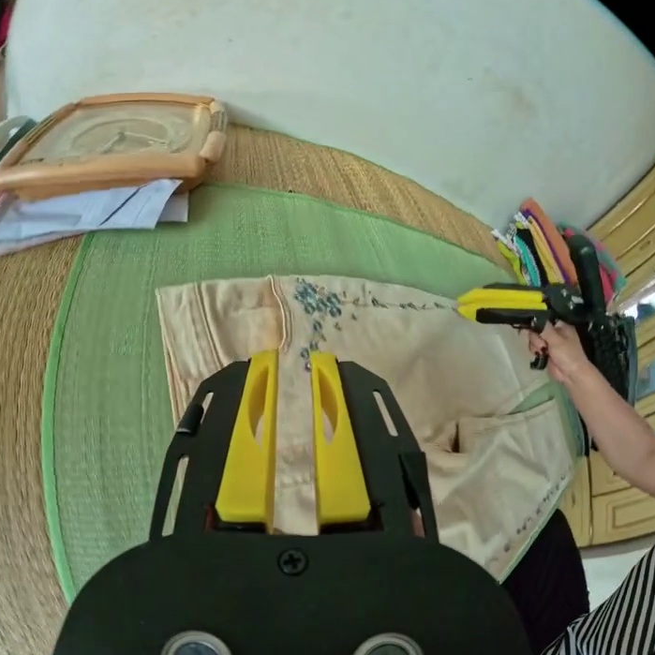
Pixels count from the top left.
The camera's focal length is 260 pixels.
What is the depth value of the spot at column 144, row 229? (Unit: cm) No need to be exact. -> Around 25 centimetres.
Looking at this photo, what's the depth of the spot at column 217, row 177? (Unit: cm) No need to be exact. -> Approximately 34 centimetres.
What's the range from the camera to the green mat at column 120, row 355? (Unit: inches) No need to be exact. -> 7 inches or so.
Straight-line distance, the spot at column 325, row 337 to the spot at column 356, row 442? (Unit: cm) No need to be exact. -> Just about 19 centimetres.
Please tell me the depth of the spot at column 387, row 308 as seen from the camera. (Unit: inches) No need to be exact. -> Its depth is about 13 inches.
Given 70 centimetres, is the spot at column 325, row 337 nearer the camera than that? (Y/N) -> Y
